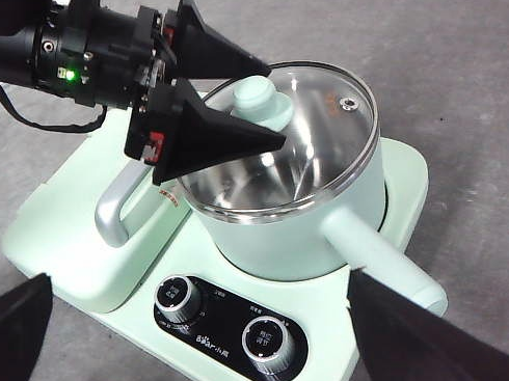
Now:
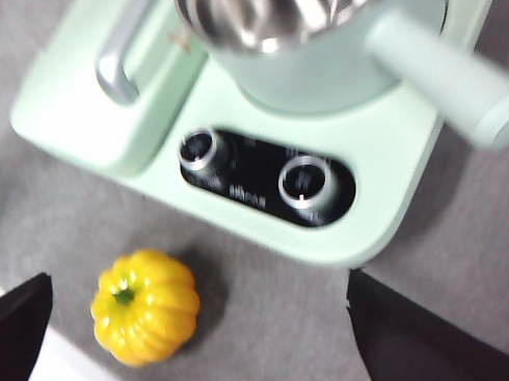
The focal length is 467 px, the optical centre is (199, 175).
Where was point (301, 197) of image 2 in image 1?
[260, 356]
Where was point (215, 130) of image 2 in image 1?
[191, 280]
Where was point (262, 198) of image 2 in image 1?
[225, 351]
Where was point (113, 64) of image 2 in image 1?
[112, 207]
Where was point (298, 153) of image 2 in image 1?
[261, 312]
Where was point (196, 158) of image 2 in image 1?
[171, 304]
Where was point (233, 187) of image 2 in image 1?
[200, 336]
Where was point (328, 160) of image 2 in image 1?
[286, 323]
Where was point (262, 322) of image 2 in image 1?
out of view
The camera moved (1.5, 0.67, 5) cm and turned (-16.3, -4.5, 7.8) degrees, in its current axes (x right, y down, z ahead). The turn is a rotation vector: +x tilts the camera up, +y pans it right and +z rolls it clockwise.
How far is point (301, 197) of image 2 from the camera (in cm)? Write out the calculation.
In image 1: (260, 356)
Lens distortion: small
Corrected for the turn = (260, 356) rotated by (16.3, 4.5, -7.8) degrees = (307, 205)
Parallax in y = 205 - 197 = 8 px, too small to triangulate
Depth by eye ≈ 27.6 cm
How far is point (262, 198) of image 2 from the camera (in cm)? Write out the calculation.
In image 1: (225, 351)
Lens distortion: small
Corrected for the turn = (225, 351) rotated by (16.3, 4.5, -7.8) degrees = (273, 205)
Parallax in x = 273 - 262 = 11 px
Pixels from centre = 273 - 199 = 74 px
Depth = (focal length × move right - pixels from centre × move ahead) / parallax = (467 × 1.5 - 74 × 5) / 11 = (700.5 - 370) / 11 = 330.5 / 11 = 30.0 cm
